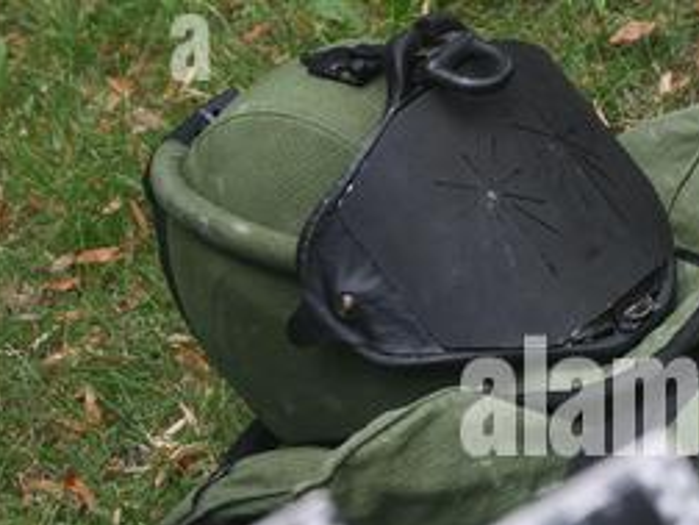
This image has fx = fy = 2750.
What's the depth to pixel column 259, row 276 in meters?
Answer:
1.83 m.
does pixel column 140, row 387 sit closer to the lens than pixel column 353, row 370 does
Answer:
No.
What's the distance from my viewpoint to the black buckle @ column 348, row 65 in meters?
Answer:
1.86 m.
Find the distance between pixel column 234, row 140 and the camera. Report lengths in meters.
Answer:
1.84 m.
